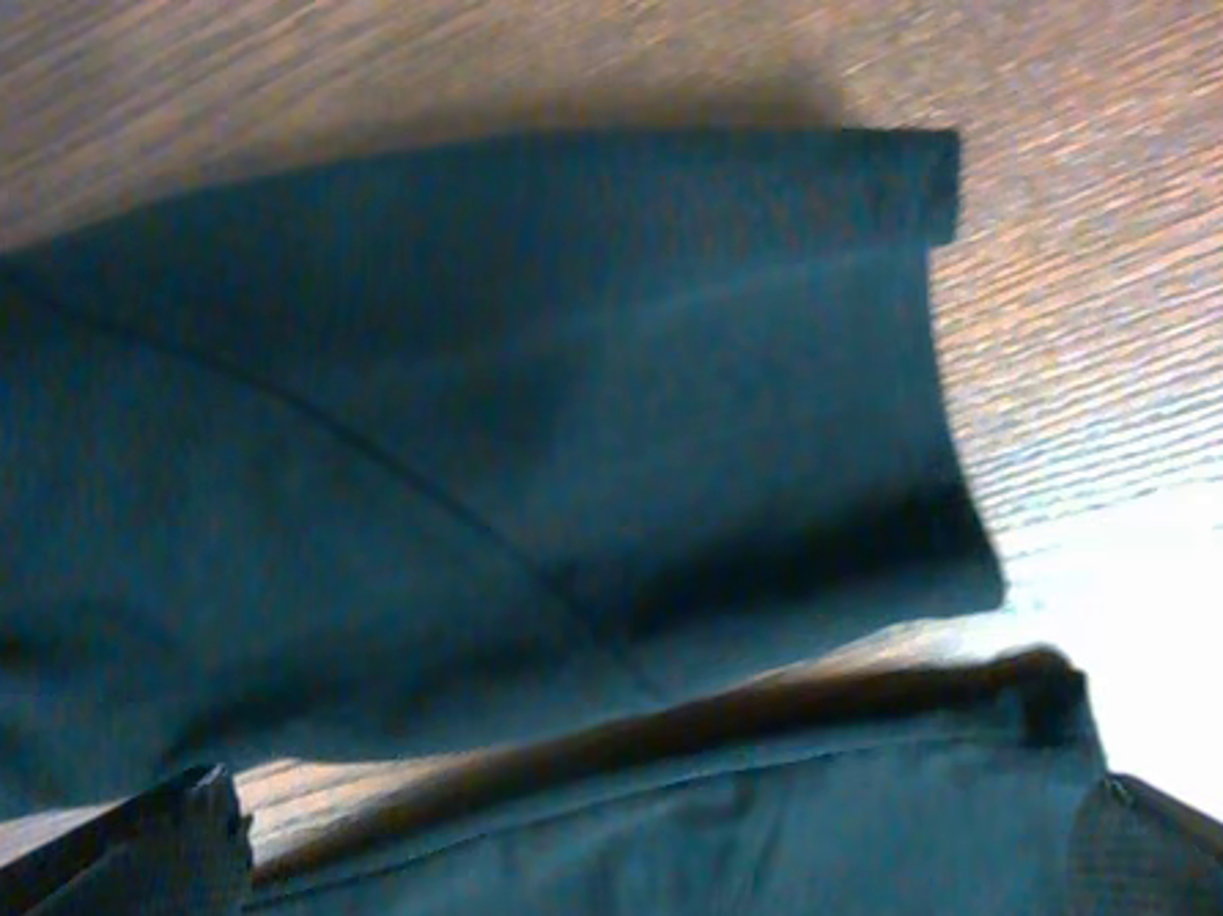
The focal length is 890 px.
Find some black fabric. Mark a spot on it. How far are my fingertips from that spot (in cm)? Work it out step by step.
Where the fingertips would meet: pixel (656, 817), depth ≈ 9.5 cm
Black fabric: pixel (412, 453), depth ≈ 20.2 cm
Forward = object depth - fingertip depth = 20.2 - 9.5 = 10.7 cm
Right of the fingertips ≈ -5.6 cm
Down from the fingertips ≈ -4.3 cm
Distance = √(forward² + right² + down²) = √(10.7² + (-5.6)² + (-4.3)²) = 12.8 cm
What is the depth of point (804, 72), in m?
0.184
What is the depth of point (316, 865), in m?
0.220
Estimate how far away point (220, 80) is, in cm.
19.6
